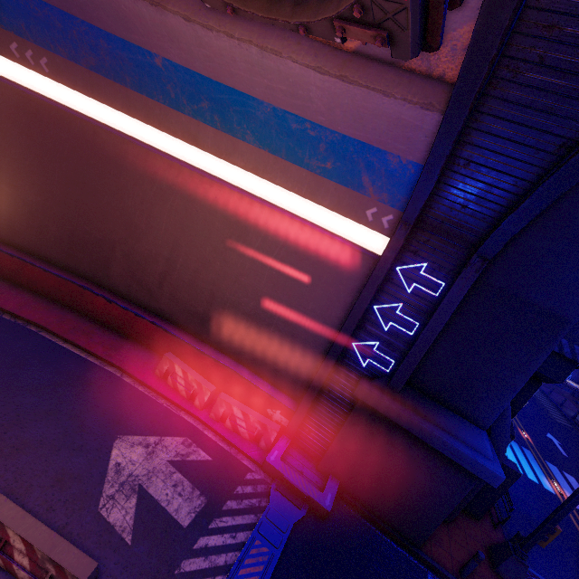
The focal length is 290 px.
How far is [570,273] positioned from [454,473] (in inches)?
250

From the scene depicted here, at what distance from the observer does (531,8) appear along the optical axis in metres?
3.43

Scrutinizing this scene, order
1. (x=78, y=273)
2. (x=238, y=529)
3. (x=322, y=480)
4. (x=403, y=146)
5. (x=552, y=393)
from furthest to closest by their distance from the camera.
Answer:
(x=552, y=393) > (x=78, y=273) > (x=322, y=480) > (x=238, y=529) > (x=403, y=146)

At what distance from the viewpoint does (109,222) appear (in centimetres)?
1205

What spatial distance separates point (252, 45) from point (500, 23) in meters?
5.27

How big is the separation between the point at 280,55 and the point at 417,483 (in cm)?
1239

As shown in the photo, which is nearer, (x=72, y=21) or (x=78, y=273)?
(x=72, y=21)

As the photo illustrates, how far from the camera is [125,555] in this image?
641 centimetres

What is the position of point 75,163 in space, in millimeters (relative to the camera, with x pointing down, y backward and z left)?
(-5027, -11531, 8522)

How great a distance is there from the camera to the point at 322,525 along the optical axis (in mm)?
8898

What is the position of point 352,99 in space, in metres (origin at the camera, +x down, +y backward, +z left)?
(-4.36, -6.65, -1.44)

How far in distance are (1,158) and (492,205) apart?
685 inches

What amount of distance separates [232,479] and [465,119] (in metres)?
10.9

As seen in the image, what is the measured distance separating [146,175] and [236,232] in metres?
4.26

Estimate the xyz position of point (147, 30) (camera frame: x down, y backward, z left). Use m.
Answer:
(-7.05, -7.88, 3.88)

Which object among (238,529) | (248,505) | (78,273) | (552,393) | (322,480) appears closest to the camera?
(238,529)

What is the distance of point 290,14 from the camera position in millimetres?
4855

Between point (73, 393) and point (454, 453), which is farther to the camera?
point (73, 393)

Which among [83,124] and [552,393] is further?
[552,393]

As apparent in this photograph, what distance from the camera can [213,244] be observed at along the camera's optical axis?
11398 mm

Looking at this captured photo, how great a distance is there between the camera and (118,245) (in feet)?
40.2

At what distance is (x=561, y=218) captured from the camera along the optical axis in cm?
641

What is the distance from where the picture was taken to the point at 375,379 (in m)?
9.34
